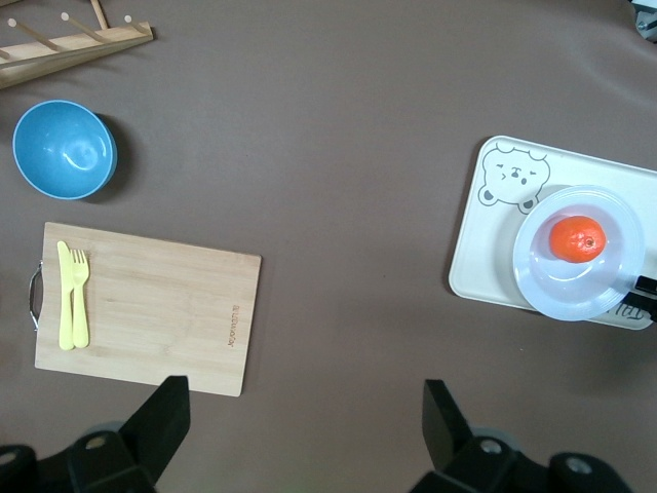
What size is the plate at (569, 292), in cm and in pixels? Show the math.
Actual size ≈ 22.7 cm
Edge pixels: (532, 304), (624, 202)
Apparent size = √((624 − 532)² + (304 − 202)²) = 137 px
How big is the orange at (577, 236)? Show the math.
Actual size ≈ 7.2 cm
Edge pixels: (577, 216), (577, 262)
Apparent size = 262 − 216 = 46 px
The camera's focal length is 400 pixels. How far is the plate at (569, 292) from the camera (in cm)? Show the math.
Distance = focal length × actual size / apparent size = 400 × 22.7 / 137 = 66.3 cm
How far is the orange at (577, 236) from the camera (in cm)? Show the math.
Distance = focal length × actual size / apparent size = 400 × 7.2 / 46 = 62.6 cm
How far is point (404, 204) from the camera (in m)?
0.64
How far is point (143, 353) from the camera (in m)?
0.64
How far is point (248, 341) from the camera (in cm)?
64.9
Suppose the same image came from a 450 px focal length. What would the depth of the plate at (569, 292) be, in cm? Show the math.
Distance = focal length × actual size / apparent size = 450 × 22.7 / 137 = 74.6 cm
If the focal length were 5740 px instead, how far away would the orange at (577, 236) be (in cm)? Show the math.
Distance = focal length × actual size / apparent size = 5740 × 7.2 / 46 = 898.4 cm
